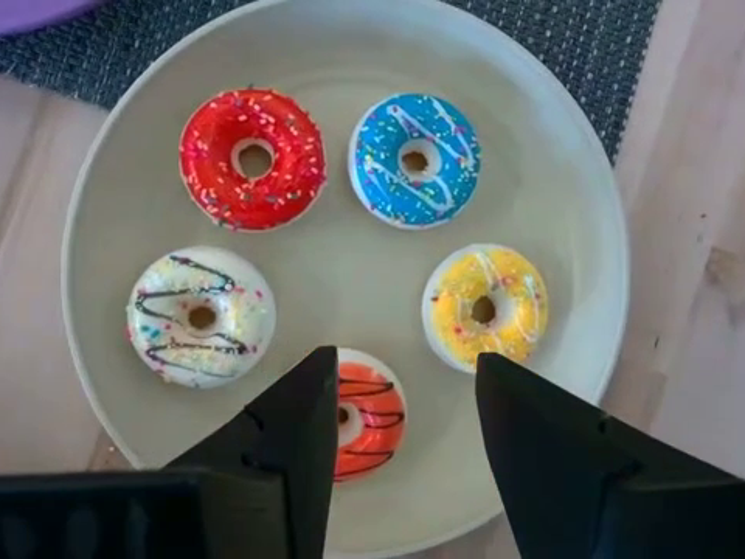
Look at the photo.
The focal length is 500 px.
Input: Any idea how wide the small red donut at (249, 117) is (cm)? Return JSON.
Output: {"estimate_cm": 4.7}
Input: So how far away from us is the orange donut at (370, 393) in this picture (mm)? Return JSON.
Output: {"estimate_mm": 177}
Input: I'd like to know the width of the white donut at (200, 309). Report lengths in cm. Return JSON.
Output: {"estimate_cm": 4.8}
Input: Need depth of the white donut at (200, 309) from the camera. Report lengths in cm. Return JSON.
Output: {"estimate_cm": 17.1}
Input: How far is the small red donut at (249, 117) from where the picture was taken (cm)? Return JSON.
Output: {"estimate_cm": 16.8}
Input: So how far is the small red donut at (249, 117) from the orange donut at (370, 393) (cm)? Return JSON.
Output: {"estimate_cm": 10.3}
